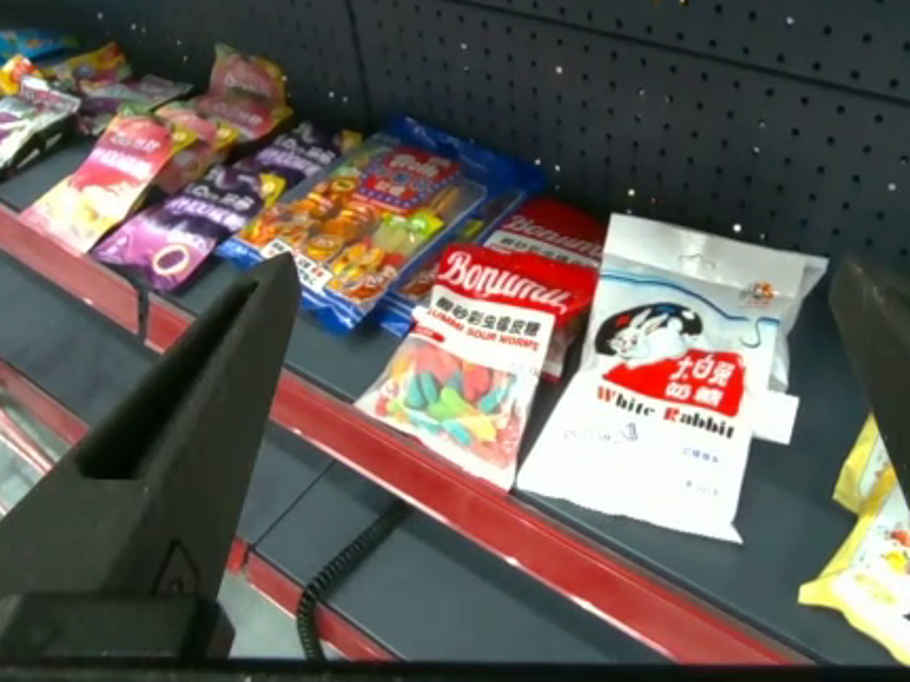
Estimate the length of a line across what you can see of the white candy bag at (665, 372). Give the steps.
Real size: about 14.1 cm
Edges: (583, 350), (795, 407)
Size in the image = sqrt((795 - 583)^2 + (407 - 350)^2) = 220 px
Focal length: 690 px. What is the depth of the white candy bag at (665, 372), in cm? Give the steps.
Depth = focal length * real size / size in the image = 690 * 14.1 / 220 = 44.2 cm
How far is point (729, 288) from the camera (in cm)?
48.7
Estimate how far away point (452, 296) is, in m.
0.506
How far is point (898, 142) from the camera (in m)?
0.459
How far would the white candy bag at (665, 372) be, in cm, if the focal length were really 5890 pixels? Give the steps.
Depth = focal length * real size / size in the image = 5890 * 14.1 / 220 = 377.5 cm
